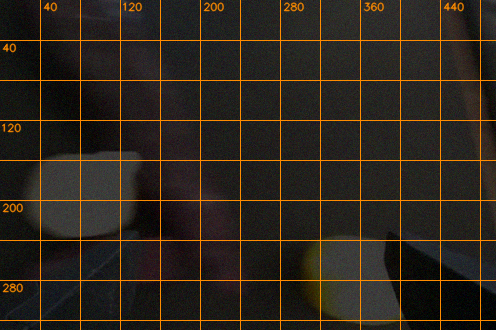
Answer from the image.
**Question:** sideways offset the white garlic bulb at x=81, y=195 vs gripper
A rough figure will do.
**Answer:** 7cm left

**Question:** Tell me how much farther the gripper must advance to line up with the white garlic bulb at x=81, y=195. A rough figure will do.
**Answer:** 4cm

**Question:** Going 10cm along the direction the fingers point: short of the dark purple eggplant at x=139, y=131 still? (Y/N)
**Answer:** N

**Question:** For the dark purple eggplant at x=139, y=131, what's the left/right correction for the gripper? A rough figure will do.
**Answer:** 5cm left

